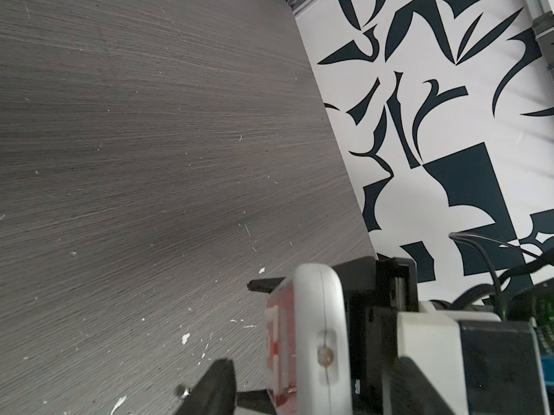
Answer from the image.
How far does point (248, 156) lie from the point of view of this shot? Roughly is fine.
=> Its depth is about 49 cm.
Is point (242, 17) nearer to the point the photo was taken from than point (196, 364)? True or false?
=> False
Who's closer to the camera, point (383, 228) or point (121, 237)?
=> Pretty sure it's point (121, 237).
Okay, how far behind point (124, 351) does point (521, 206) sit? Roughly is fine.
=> Point (521, 206) is 30 cm farther back.
